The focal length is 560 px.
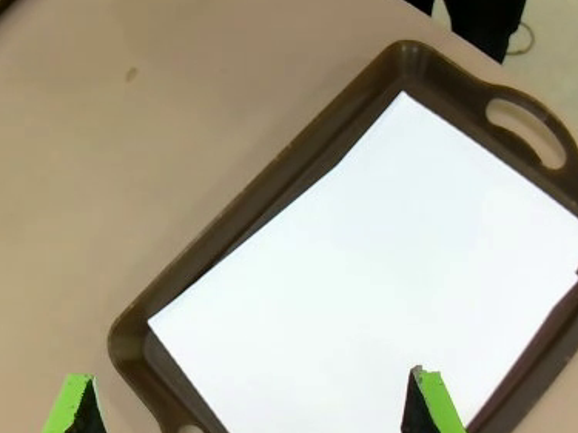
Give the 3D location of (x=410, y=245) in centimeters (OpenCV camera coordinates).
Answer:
(10.3, 2.4, 46.2)

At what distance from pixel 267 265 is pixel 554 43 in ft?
4.428

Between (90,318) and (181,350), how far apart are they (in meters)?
0.095

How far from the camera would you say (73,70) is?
57.1 centimetres

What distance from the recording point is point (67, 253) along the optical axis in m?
0.504

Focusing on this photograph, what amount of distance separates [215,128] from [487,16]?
22.14 inches

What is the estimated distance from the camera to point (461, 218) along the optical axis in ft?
1.517

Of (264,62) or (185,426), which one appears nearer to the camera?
(185,426)

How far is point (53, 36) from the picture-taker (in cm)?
59.2

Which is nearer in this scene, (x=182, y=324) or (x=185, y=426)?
(x=185, y=426)

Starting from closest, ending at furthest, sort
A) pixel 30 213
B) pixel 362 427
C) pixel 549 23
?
1. pixel 362 427
2. pixel 30 213
3. pixel 549 23

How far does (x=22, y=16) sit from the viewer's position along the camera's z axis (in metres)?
0.611

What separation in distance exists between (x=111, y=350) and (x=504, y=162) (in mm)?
377

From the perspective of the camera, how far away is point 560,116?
0.472 metres

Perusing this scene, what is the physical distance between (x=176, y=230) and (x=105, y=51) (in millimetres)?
230

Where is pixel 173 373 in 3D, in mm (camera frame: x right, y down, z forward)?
(-97, 134, 454)

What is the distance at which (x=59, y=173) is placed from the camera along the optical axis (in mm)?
532

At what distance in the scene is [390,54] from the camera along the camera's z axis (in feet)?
1.620

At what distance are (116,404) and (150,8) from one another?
16.47 inches

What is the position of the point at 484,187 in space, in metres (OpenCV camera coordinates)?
(0.171, -0.025, 0.467)

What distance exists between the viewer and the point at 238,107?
0.527m

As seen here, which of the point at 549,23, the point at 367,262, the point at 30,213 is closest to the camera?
the point at 367,262

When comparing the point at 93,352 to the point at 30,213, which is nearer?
the point at 93,352
